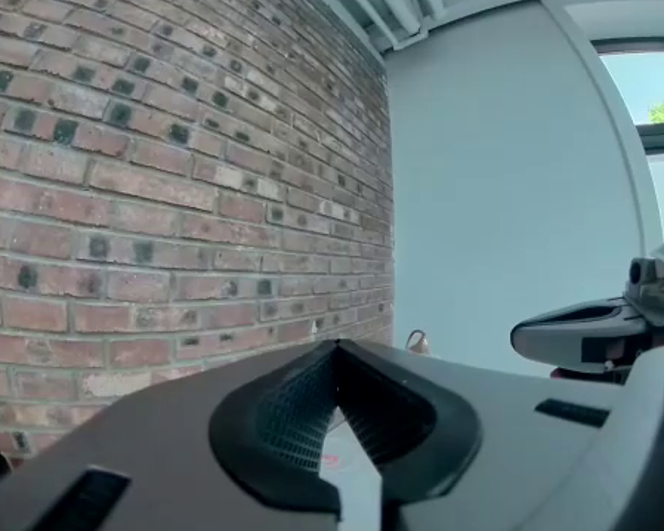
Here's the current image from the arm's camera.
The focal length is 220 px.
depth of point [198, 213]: 38.4 cm
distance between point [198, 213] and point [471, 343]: 100.2 cm
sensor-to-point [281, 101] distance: 50.9 cm
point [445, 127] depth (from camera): 85.7 cm
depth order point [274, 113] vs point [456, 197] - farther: point [456, 197]
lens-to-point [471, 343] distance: 80.0 cm
